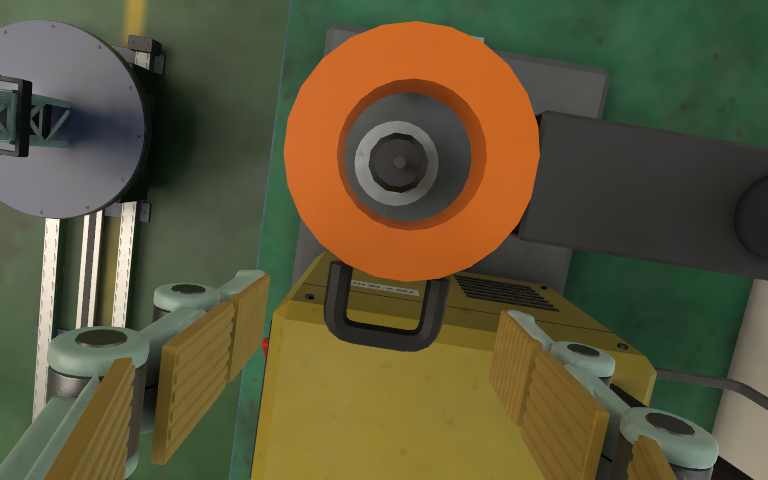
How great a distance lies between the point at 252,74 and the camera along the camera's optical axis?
1.484 m

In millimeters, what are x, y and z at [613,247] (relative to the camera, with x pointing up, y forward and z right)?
(-3, 230, 106)

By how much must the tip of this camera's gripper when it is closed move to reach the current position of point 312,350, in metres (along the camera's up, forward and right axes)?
(-0.045, 0.188, -0.054)

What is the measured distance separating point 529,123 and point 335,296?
12.3 centimetres

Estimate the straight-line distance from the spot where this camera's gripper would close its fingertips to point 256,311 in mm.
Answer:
51

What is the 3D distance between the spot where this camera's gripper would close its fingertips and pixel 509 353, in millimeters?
51

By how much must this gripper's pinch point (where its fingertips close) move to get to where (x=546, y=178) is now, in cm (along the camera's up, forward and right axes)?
(6.9, 3.0, 7.5)

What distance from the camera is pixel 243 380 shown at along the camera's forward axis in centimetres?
72.4

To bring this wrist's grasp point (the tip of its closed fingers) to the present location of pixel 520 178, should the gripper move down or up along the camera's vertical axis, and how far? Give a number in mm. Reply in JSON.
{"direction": "up", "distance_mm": 69}

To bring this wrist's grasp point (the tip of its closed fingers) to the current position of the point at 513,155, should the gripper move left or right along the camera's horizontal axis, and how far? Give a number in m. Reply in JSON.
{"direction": "right", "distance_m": 0.060}

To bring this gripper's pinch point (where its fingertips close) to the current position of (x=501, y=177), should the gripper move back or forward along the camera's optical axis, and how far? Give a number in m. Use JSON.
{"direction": "forward", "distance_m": 0.030}

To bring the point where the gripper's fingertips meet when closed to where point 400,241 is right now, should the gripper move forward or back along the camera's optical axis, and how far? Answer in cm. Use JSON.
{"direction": "forward", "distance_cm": 3.4}

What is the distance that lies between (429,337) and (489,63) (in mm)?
133

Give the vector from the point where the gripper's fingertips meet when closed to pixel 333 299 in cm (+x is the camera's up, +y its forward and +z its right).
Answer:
(1.1, 5.3, -2.4)

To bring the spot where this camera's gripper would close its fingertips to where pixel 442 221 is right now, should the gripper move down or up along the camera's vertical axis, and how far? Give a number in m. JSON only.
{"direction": "up", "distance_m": 0.049}

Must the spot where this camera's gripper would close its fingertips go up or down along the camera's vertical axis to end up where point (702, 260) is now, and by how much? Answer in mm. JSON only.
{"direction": "up", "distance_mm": 31}

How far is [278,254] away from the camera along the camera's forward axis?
0.698 meters

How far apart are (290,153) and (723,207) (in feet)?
0.654

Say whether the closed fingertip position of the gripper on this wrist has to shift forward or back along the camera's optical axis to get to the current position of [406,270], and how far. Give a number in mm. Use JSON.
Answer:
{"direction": "forward", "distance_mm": 36}

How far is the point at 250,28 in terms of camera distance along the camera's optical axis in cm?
146.6
